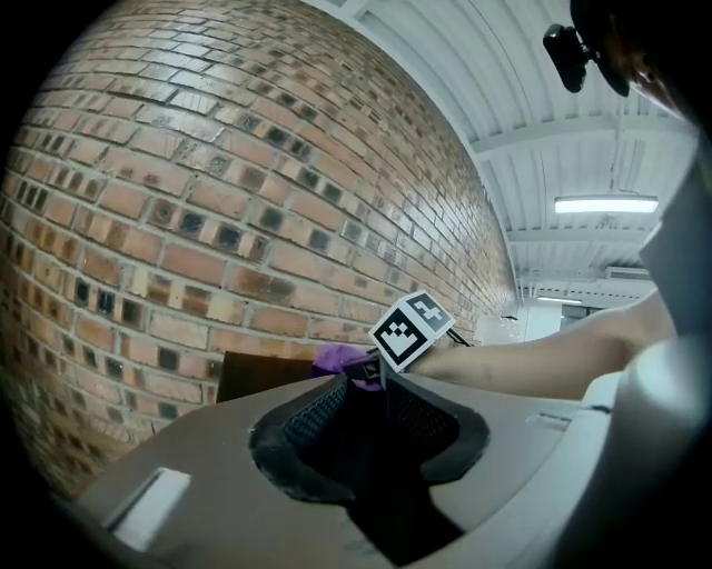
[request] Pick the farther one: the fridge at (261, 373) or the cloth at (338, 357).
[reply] The cloth.
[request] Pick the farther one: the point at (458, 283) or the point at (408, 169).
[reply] The point at (458, 283).
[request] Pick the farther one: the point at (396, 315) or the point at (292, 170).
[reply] The point at (292, 170).
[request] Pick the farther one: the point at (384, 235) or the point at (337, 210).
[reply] The point at (384, 235).
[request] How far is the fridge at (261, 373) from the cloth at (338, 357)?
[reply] 138 mm.
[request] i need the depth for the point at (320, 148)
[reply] 329 mm.
